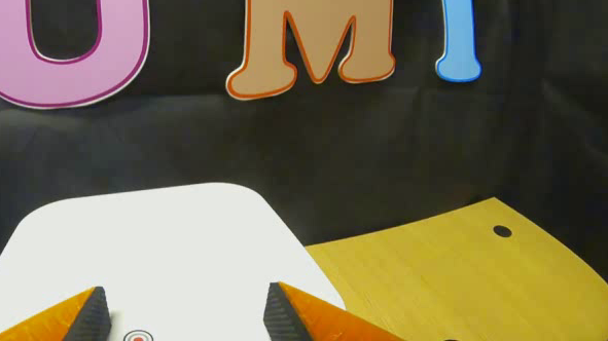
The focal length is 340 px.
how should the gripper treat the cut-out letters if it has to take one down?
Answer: Gently, peel without bending
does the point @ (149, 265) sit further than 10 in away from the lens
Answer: no
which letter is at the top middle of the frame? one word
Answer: M
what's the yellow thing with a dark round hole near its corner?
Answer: It looks like a flat, wood-grained panel or tabletop with a hole in it.
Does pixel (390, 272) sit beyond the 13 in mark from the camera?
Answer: yes
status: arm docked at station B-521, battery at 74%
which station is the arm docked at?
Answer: The arm is docked at station B-521.
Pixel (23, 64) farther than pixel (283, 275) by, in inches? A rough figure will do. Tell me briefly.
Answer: Close to 4 in.
